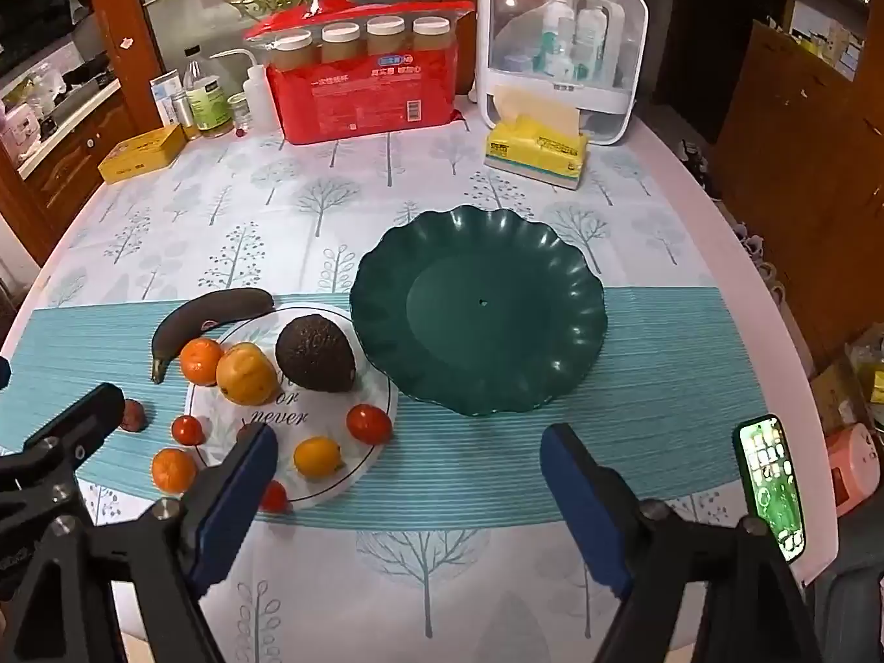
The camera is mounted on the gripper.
Prompt: Not the length, the width: how wide is the avocado at pixel (315, 354) in millimetres? Roughly is fine. Just the number.
Response: 64

Prompt: Of the two, the green plate at pixel (477, 310) and the avocado at pixel (315, 354), which is closest to the camera?
Response: avocado

Prompt: how wide the green plate at pixel (477, 310) is in millimetres? Roughly is fine. Just the number.
Response: 235

